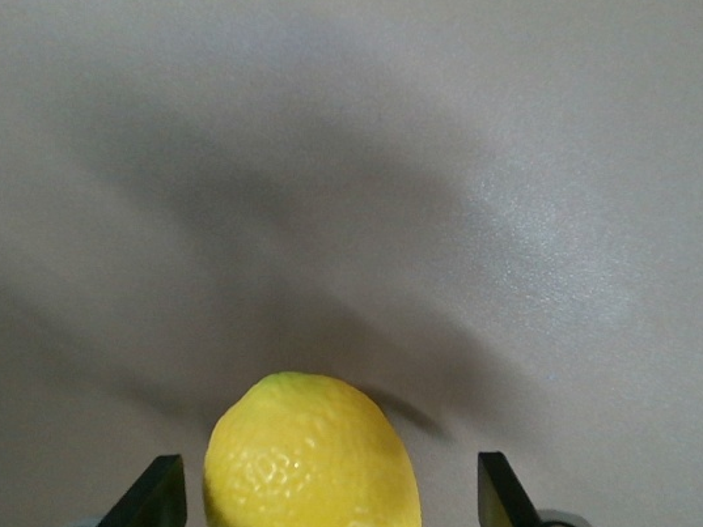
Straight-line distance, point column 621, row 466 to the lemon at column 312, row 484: 0.11 m.
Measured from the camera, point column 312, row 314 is 0.17 m away.
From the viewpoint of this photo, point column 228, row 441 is 0.14 m away.
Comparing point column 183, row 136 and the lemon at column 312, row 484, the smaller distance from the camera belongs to the lemon at column 312, row 484.
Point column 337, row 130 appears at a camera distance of 0.16 m.
